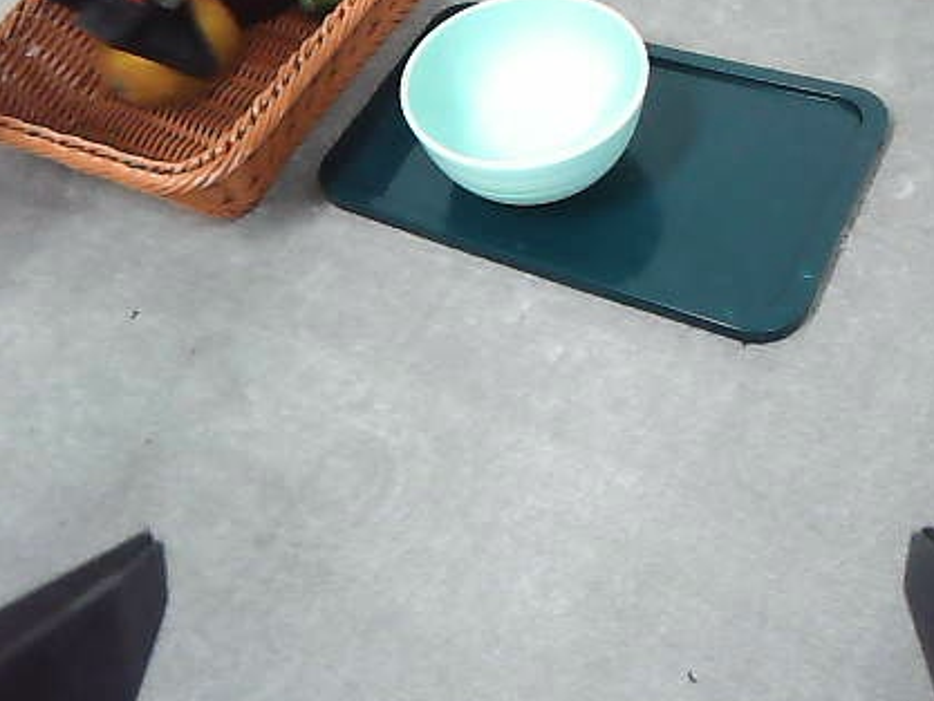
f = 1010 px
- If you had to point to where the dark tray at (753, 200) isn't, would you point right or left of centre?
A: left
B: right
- A
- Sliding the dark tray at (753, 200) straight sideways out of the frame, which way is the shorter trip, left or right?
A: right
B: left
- A
